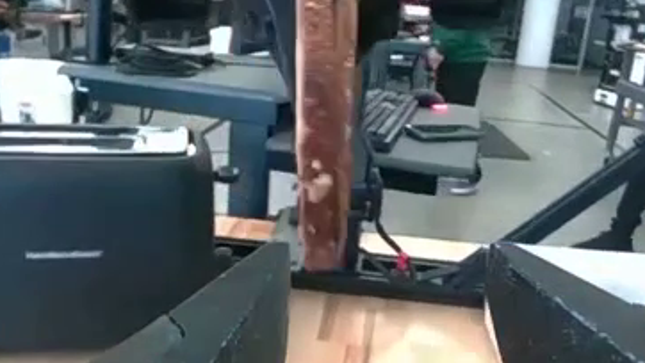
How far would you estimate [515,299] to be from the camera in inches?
3.63

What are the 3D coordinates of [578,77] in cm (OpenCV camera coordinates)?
(246.9, -100.7, 545.4)

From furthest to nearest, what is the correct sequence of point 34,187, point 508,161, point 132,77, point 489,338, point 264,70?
1. point 508,161
2. point 264,70
3. point 132,77
4. point 489,338
5. point 34,187

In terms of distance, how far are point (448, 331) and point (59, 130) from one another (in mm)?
422

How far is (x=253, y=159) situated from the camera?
1.05 m

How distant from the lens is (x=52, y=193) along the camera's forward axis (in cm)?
45.9

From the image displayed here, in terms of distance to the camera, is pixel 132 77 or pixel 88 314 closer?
pixel 88 314

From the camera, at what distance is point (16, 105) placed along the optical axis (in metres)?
3.52

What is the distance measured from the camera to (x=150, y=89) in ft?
3.50

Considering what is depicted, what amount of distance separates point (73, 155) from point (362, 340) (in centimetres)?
31.3

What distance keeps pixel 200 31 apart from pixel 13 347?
0.35m

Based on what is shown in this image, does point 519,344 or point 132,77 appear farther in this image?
point 132,77

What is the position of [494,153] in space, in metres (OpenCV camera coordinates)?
(1.436, -0.232, 4.766)

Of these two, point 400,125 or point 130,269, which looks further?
point 400,125

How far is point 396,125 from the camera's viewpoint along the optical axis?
1.14 m

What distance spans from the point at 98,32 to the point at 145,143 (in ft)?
2.49

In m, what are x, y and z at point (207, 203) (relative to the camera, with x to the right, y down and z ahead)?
(-0.100, 0.019, 0.507)

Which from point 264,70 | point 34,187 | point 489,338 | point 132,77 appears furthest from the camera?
point 264,70

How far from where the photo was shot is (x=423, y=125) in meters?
1.20

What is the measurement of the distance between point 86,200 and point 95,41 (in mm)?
799

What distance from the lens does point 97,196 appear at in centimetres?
46.8

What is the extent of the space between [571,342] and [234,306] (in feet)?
0.15

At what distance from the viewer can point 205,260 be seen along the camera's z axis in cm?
52.1
